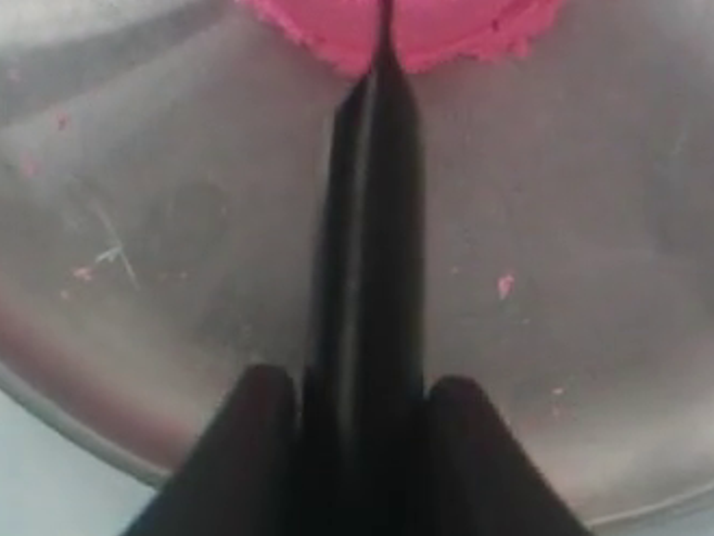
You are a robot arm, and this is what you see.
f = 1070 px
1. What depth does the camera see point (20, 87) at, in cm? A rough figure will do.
22 cm
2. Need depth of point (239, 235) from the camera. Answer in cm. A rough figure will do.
21 cm
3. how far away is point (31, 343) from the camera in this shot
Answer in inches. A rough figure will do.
8 in
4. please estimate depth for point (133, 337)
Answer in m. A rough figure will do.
0.21 m
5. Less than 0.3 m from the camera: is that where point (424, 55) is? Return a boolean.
true
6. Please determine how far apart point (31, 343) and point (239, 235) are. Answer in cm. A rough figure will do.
5 cm
